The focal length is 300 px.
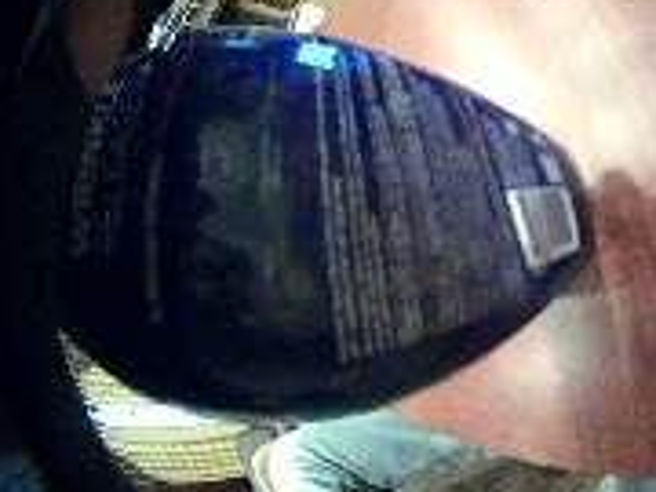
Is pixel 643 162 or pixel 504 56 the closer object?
pixel 643 162

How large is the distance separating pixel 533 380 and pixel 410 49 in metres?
0.34

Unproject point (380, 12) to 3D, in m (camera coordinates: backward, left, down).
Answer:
(-0.333, -0.041, -0.320)

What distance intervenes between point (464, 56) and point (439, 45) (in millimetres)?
44

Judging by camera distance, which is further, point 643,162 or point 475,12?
point 475,12

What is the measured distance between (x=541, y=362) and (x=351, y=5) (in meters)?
0.61

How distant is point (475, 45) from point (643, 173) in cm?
16.6

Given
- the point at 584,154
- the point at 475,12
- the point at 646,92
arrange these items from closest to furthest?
the point at 646,92, the point at 584,154, the point at 475,12

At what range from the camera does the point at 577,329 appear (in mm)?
136

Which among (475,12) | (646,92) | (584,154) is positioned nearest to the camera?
(646,92)

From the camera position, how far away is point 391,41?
307 mm

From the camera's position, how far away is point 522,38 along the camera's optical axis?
132 millimetres

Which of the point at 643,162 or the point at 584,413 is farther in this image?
the point at 584,413

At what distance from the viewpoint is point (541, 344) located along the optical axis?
16.6 centimetres

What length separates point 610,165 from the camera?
0.10 meters

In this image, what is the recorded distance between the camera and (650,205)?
0.08 meters

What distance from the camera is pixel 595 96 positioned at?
9.4cm

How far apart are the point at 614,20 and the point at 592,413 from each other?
10.09 inches

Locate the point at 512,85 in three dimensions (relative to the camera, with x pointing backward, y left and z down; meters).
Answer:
(-0.151, -0.115, -0.108)

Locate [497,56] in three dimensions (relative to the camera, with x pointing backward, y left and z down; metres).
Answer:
(-0.158, -0.110, -0.136)

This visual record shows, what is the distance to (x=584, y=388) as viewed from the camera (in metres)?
0.13

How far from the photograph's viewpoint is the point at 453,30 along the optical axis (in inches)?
7.83

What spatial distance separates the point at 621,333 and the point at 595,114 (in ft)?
0.42
